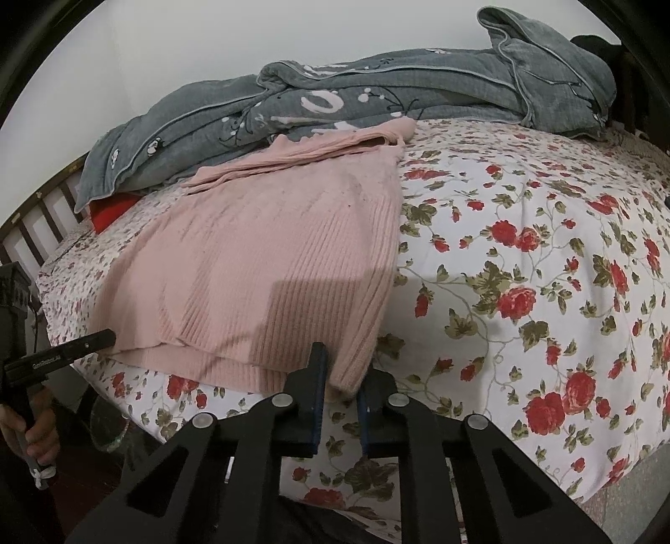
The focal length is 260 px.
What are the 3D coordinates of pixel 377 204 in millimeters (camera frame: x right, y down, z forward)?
(24, -51, 158)

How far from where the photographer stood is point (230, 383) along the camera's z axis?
0.428 ft

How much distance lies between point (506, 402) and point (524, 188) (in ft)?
0.45

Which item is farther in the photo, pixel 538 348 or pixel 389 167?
pixel 389 167

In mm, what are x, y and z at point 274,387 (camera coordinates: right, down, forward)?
(-34, 52, 120)

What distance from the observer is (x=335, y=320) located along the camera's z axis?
11.7 centimetres

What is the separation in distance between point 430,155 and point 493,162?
7.1 cm

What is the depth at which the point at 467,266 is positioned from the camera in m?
0.12

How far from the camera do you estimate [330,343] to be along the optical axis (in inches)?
4.44

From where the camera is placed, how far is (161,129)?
1.632 feet

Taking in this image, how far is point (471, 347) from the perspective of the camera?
0.11m

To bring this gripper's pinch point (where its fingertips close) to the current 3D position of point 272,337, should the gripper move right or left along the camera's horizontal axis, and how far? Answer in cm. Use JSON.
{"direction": "left", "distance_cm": 3.5}

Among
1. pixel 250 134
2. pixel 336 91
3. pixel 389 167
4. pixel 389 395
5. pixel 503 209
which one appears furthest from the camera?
pixel 250 134

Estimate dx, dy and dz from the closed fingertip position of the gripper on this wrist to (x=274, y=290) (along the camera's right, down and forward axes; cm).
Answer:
(-3.6, -3.3, 0.5)

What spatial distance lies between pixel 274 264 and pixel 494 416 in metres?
0.14

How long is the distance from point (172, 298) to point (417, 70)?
0.58 m

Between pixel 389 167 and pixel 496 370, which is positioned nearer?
pixel 496 370

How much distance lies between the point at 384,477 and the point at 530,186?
0.19 meters

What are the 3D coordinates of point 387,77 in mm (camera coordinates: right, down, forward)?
(101, -443, 412)

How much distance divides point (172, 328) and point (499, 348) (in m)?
0.20

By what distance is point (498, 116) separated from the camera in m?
0.39

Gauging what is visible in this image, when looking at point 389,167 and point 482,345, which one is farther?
point 389,167

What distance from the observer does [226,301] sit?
0.14 meters

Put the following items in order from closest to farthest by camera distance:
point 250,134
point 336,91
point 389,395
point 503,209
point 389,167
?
point 389,395 < point 503,209 < point 389,167 < point 336,91 < point 250,134

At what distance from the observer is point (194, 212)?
0.881 feet

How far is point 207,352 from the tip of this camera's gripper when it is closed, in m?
0.08

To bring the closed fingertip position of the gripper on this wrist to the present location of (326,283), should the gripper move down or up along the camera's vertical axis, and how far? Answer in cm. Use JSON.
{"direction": "up", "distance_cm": 3.7}
